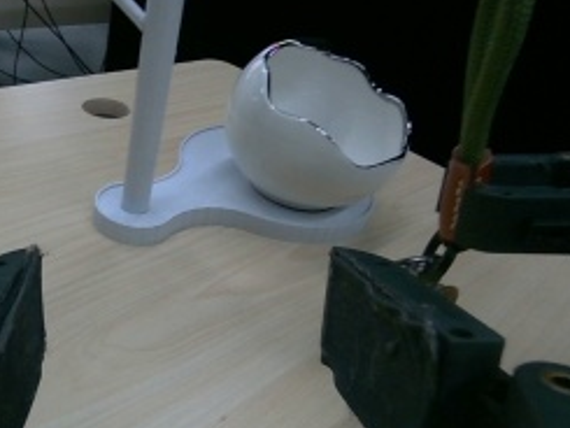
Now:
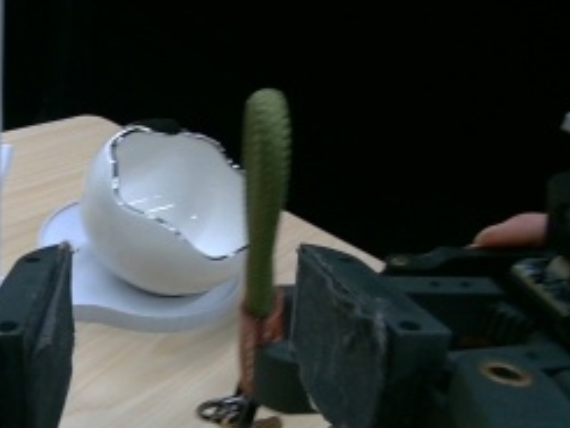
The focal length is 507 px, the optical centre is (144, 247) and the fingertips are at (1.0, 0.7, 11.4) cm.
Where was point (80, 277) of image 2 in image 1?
[219, 187]
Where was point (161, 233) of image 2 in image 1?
[312, 138]
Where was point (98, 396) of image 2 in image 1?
[240, 285]
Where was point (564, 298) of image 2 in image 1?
out of view
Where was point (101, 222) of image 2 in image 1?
[247, 132]
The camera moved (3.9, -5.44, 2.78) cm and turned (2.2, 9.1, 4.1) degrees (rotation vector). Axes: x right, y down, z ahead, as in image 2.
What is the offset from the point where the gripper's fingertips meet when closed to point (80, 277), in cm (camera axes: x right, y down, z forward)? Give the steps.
Same point in image 1: (219, 187)
Lens distortion: small
Without the rotation = (219, 187) rotated by (-2.2, -9.1, -4.1) degrees = (134, 205)
Parallax in y = 205 - 277 = -72 px
Pixels from centre = 205 - 247 = -42 px
Depth = (focal length × move down - pixels from centre × move ahead) / parallax = (507 × (-5.44) - (-42) × 2.78) / (-72) = (-2758.08 - (-116.76)) / (-72) = -2641.32 / (-72) = 36.7 cm
Right of the camera = (x - centre x) × depth / focal length = (80 - 144) × 36.7 / 507 = -4.6 cm
Down from the camera = (y - centre y) × depth / focal length = (277 - 247) × 36.7 / 507 = 2.2 cm
From the fingertips = (right, down, depth) - fingertips = (-4.6, 2.2, 36.7) - (1.0, 0.7, 11.4) = (-5.6, 1.5, 25.3) cm
If I closed now, would that point be between the fingertips? no
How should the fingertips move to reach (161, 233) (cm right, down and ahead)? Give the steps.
Same point in image 1: (312, 138)
Lens distortion: small
Without the rotation = (312, 138) rotated by (-2.2, -9.1, -4.1) degrees = (219, 153)
Parallax in y = 153 - 233 = -80 px
Pixels from centre = 153 - 247 = -94 px
Depth = (focal length × move down - pixels from centre × move ahead) / parallax = (507 × (-5.44) - (-94) × 2.78) / (-80) = (-2758.08 - (-261.32)) / (-80) = -2496.76 / (-80) = 31.2 cm
Right of the camera = (x - centre x) × depth / focal length = (161 - 144) × 31.2 / 507 = 1.0 cm
Down from the camera = (y - centre y) × depth / focal length = (233 - 247) × 31.2 / 507 = -0.9 cm
From the fingertips = (right, down, depth) - fingertips = (1.0, -0.9, 31.2) - (1.0, 0.7, 11.4) = (0.0, -1.6, 19.8) cm
If I closed now, would that point be between the fingertips? no
